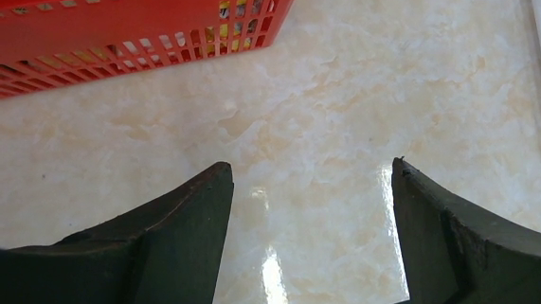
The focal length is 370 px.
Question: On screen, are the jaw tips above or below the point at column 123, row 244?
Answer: above

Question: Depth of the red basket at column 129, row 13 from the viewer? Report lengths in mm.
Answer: 292 mm

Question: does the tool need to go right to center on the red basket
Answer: no

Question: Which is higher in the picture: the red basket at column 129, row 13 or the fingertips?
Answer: the red basket at column 129, row 13

